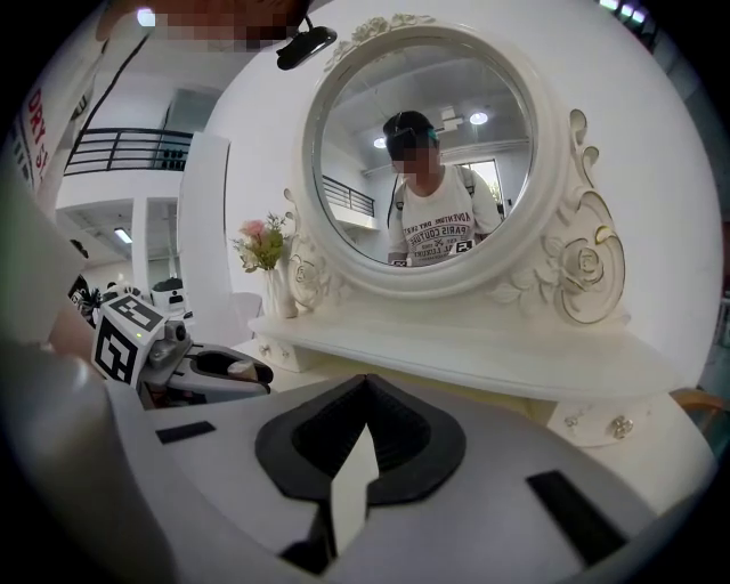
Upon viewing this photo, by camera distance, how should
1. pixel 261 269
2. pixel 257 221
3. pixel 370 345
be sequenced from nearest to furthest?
pixel 370 345, pixel 257 221, pixel 261 269

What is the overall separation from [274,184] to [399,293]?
507 mm

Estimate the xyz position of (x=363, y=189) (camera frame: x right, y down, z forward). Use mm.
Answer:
(-7, -209, 330)

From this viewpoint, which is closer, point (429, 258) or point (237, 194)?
point (429, 258)

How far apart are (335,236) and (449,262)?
230 mm

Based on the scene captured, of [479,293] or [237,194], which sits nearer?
[479,293]

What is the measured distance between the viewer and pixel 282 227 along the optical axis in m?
0.428

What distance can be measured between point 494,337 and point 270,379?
0.320 m

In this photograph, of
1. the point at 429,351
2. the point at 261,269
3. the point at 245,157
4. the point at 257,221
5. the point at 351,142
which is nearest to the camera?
the point at 429,351

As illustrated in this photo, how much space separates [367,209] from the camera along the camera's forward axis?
0.330 m

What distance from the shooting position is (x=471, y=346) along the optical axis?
209mm

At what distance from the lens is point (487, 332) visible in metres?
0.229

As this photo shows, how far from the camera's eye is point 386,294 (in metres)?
0.299

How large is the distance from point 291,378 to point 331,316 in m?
0.159

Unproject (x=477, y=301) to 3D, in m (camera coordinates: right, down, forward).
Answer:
(0.165, 0.017, 0.232)

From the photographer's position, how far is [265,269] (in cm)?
45.8

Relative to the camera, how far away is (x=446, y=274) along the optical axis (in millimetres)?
238

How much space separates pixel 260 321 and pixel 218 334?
77.4cm

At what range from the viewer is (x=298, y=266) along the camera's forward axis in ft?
1.373

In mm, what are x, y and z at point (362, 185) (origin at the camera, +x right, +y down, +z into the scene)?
(-9, -220, 329)

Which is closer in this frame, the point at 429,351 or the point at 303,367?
the point at 429,351

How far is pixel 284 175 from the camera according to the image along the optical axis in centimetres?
41.1

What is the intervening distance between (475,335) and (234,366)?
1.057 feet
